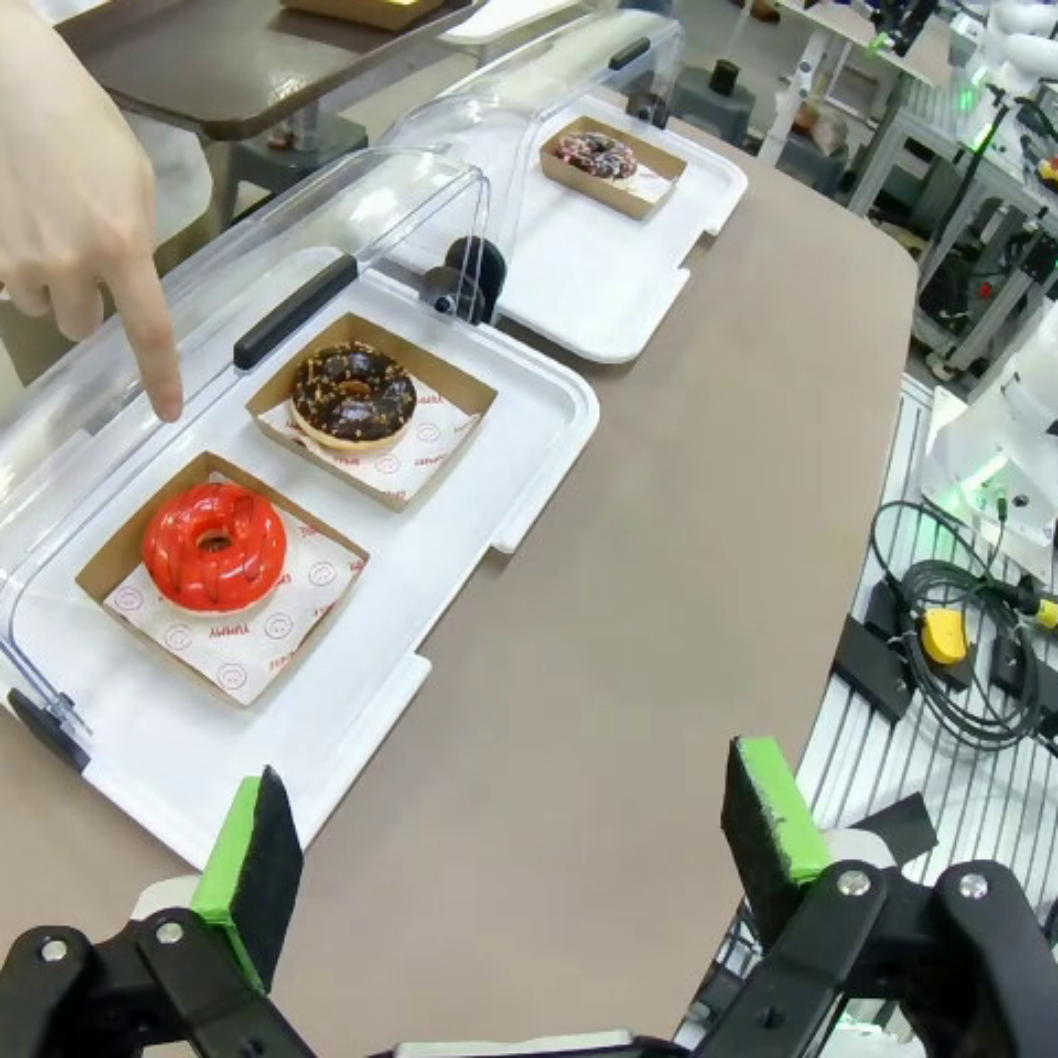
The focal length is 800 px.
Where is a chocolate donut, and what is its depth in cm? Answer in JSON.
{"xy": [353, 397], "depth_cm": 57.4}
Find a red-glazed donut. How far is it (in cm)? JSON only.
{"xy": [214, 541], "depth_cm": 49.8}
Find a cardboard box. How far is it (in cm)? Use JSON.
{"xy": [662, 164], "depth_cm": 84.8}
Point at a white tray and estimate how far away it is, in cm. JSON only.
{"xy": [170, 748], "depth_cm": 45.0}
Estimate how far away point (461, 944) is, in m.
0.421
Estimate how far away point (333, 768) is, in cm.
44.1
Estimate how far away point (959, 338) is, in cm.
216.8
